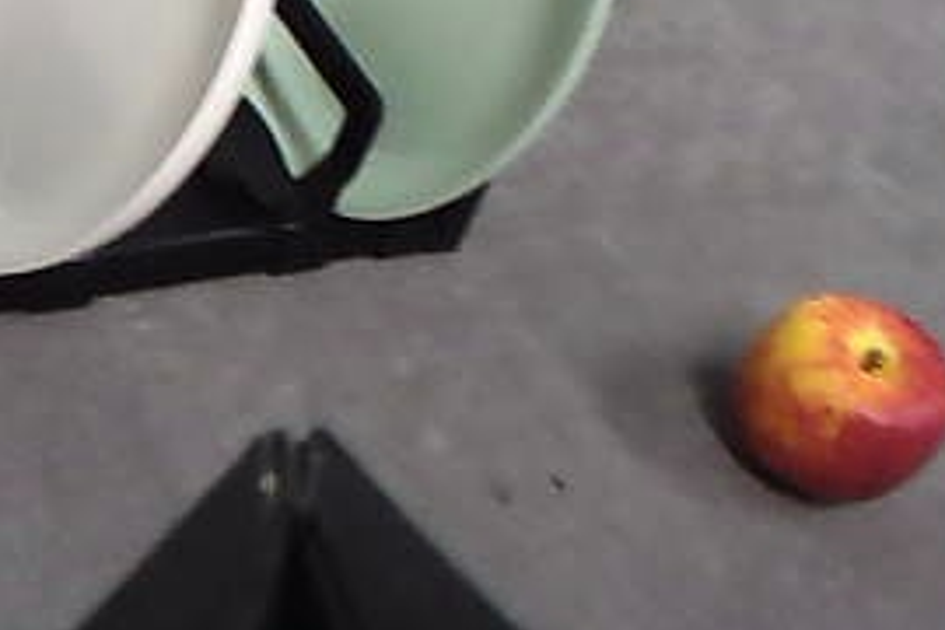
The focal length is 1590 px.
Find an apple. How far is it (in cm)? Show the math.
Pixel: (845, 390)
Endpoints: (798, 492), (890, 308)
Size in pixels = √((890 - 798)² + (492 - 308)²) = 206 px
True size ≈ 7.6 cm
Depth = focal length · true size / size in pixels = 1590 · 7.6 / 206 = 58.7 cm
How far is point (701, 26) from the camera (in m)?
0.857
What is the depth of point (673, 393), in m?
0.624
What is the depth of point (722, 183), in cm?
74.7
